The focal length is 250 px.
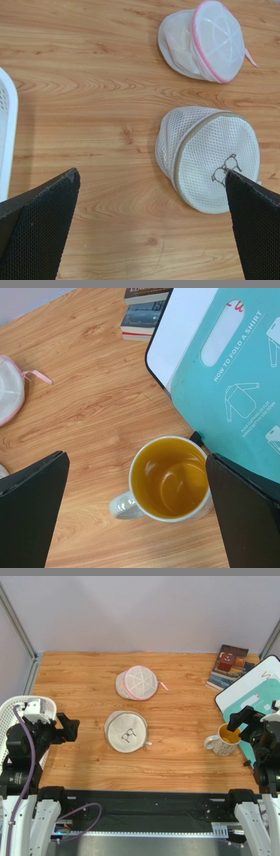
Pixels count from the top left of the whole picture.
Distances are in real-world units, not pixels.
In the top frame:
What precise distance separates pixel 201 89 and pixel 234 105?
0.253ft

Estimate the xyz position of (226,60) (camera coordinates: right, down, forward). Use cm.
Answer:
(16.2, -15.0, 46.7)

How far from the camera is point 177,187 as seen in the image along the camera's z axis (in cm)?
37.3

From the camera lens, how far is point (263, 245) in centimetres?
9.3

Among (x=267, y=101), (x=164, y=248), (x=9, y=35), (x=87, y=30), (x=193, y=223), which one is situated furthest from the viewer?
(x=267, y=101)

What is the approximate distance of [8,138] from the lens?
0.29 m

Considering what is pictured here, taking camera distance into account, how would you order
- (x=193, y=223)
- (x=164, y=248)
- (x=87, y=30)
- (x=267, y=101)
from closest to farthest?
(x=164, y=248) < (x=193, y=223) < (x=87, y=30) < (x=267, y=101)

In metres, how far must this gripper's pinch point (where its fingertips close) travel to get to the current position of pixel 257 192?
0.06

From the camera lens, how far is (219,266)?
375mm

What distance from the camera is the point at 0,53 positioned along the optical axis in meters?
0.42

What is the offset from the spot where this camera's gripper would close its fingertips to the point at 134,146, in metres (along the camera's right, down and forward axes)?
(-0.015, -0.010, 0.269)

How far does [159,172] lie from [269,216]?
323 millimetres

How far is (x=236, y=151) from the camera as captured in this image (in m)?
0.39

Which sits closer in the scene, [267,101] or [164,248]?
[164,248]

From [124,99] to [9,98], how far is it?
0.629 ft

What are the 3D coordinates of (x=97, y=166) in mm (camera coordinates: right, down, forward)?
(-64, 41, 390)

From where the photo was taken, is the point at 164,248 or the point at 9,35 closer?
the point at 164,248

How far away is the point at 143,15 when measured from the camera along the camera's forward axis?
53.7cm

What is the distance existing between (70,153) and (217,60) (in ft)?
1.00

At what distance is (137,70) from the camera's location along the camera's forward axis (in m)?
0.48

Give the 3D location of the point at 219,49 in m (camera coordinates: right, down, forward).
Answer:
(0.145, -0.166, 0.455)

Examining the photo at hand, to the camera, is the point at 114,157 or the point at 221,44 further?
the point at 221,44

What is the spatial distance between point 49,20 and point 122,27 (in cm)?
13.6

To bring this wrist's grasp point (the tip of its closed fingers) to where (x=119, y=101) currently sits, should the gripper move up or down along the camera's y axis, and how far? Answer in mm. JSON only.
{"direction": "up", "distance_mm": 88}

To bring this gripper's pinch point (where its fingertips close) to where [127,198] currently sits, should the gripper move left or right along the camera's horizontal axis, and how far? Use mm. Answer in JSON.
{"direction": "left", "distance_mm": 25}

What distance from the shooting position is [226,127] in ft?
1.24

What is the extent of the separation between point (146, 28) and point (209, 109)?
243 mm
